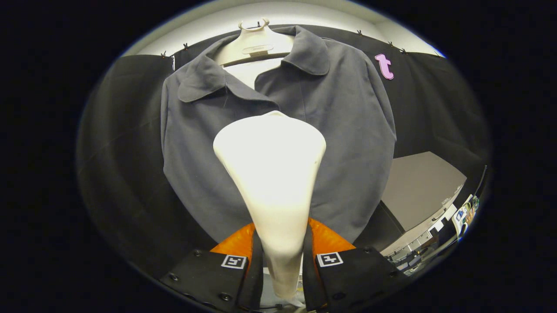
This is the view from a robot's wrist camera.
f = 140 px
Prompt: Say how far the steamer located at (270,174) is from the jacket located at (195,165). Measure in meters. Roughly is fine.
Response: ~0.17 meters

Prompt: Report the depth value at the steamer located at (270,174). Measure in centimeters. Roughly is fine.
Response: ~11 centimeters

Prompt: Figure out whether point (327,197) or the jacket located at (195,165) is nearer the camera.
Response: the jacket located at (195,165)

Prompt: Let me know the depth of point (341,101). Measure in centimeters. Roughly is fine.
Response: ~19 centimeters

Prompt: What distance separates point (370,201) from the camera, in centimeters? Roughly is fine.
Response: ~26 centimeters

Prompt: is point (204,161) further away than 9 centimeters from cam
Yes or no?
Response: yes

